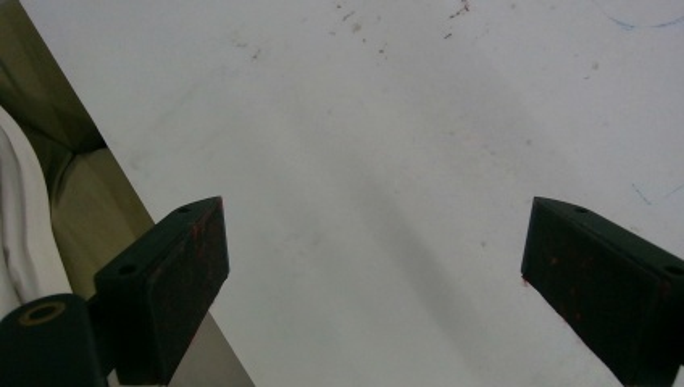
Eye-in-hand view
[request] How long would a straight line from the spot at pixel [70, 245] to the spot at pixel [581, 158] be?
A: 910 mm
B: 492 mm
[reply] B
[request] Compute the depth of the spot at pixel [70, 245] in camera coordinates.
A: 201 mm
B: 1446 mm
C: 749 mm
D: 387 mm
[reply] D
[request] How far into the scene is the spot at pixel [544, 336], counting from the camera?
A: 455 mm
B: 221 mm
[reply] B
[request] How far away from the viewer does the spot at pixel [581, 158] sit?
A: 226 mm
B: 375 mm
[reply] A
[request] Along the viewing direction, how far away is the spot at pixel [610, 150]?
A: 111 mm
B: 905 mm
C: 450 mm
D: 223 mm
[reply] D
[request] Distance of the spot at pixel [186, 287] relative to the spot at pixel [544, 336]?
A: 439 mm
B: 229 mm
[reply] B
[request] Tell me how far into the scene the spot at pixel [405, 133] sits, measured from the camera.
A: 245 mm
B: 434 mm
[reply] A
